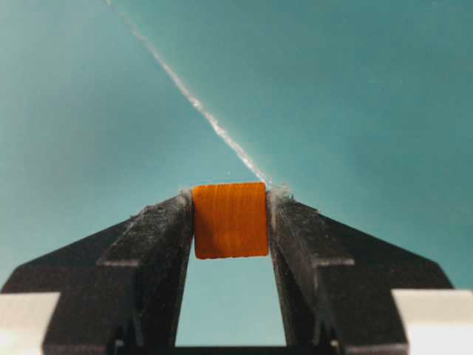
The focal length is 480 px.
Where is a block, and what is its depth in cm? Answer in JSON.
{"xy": [230, 219], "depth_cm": 13.8}
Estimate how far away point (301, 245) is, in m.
0.10
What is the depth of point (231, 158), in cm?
33.5
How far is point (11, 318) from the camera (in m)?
0.08
